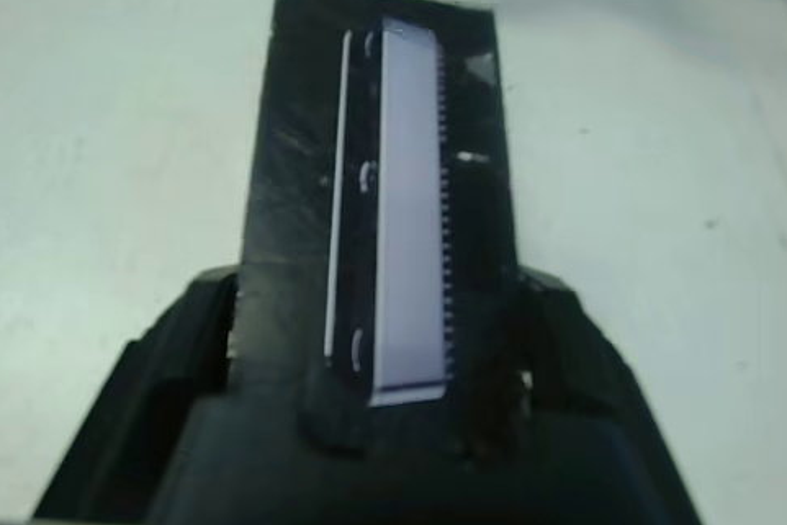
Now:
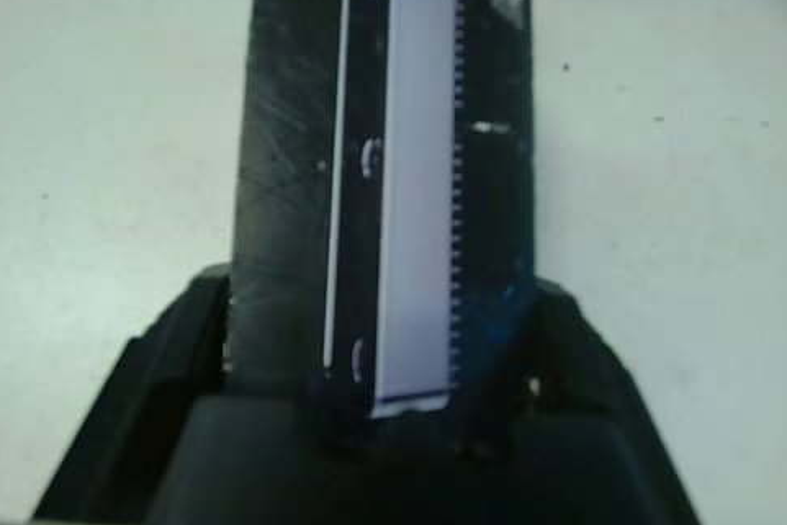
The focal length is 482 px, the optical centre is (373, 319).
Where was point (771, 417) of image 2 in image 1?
[663, 336]
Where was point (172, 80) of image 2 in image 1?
[212, 60]
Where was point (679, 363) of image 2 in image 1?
[591, 291]
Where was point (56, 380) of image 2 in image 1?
[113, 255]
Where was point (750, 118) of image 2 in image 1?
[650, 128]
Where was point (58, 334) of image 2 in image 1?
[116, 223]
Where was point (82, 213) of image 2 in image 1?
[140, 143]
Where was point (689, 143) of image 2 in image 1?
[602, 140]
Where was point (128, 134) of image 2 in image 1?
[177, 93]
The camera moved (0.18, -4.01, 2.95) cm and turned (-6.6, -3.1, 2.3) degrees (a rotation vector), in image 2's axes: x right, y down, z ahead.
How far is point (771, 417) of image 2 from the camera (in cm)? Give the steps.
Same point in image 1: (663, 336)
Lens distortion: small
With the camera's turn undone = (663, 336) rotated by (6.6, 3.1, -2.3) degrees = (700, 267)
Parallax in y = 267 - 417 = -150 px
Pixels from centre = 267 - 319 = -52 px
Depth = (focal length · move down - pixels from centre · move ahead) / parallax = (482 · (-4.01) - (-52) · 2.95) / (-150) = (-1932.82 - (-153.4)) / (-150) = -1779.42 / (-150) = 11.9 cm
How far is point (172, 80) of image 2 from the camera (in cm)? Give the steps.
Same point in image 1: (212, 60)
Lens distortion: small
With the camera's turn undone = (212, 60) rotated by (6.6, 3.1, -2.3) degrees = (218, -4)
Parallax in y = -4 - 80 = -84 px
Pixels from centre = -4 - 319 = -323 px
Depth = (focal length · move down - pixels from centre · move ahead) / parallax = (482 · (-4.01) - (-323) · 2.95) / (-84) = (-1932.82 - (-952.85)) / (-84) = -979.97 / (-84) = 11.7 cm
